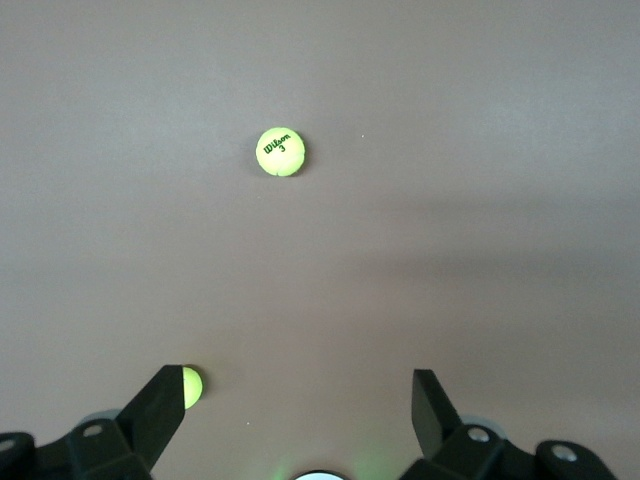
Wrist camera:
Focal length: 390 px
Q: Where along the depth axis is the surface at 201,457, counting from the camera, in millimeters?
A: 701 millimeters
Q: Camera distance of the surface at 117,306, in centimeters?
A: 64.0 centimeters
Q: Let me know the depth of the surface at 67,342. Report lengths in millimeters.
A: 655 millimeters
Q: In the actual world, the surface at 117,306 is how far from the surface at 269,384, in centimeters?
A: 28.7 centimeters
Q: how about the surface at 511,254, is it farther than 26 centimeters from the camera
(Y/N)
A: Y
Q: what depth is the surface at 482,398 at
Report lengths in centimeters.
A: 67.0 centimeters
